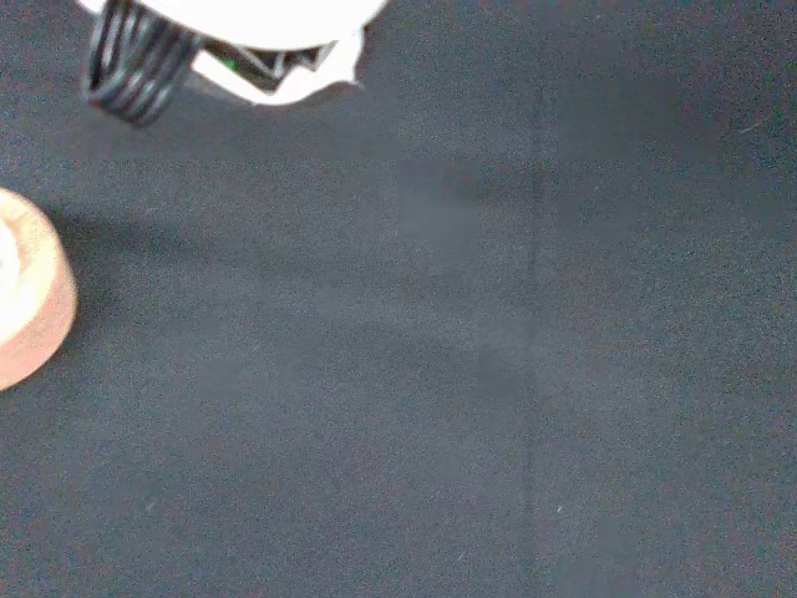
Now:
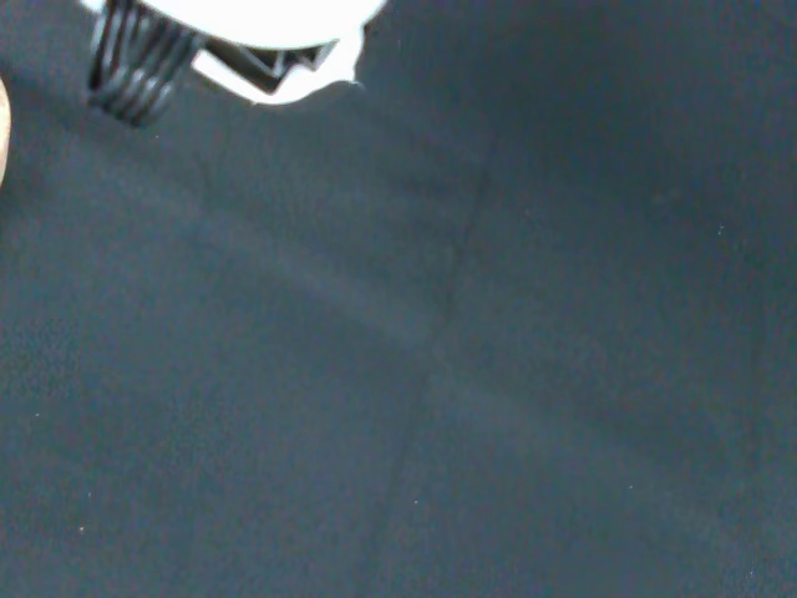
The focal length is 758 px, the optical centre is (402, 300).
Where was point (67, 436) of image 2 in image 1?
[184, 522]
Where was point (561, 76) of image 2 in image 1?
[590, 50]
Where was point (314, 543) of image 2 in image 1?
[458, 574]
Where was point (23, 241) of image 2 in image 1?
[106, 355]
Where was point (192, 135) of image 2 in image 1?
[237, 219]
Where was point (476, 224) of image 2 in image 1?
[541, 214]
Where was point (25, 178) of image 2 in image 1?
[97, 301]
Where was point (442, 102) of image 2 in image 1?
[472, 114]
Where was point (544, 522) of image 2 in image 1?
[720, 497]
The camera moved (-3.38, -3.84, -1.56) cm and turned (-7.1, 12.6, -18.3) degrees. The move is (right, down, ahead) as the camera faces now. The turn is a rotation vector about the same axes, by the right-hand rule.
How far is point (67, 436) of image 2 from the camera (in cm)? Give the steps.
In image 1: (184, 522)
Lens distortion: small
Without the rotation = (184, 522) rotated by (7.1, -12.6, 18.3) degrees = (-52, 329)
Parallax in x = -52 - 67 = -119 px
Pixels from centre = -52 - 402 = -454 px
Depth = (focal length * move right - pixels from centre * move ahead) / parallax = (758 * (-3.38) - (-454) * (-1.56)) / (-119) = (-2562.04 - 708.24) / (-119) = -3270.28 / (-119) = 27.5 cm
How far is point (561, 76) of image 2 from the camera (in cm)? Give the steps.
In image 1: (590, 50)
Lens distortion: small
Without the rotation = (590, 50) rotated by (7.1, -12.6, 18.3) degrees = (510, 2)
Parallax in y = 2 - 76 = -74 px
Pixels from centre = 2 - 300 = -298 px
Depth = (focal length * move down - pixels from centre * move ahead) / parallax = (758 * (-3.84) - (-298) * (-1.56)) / (-74) = (-2910.72 - 464.88) / (-74) = -3375.6 / (-74) = 45.6 cm
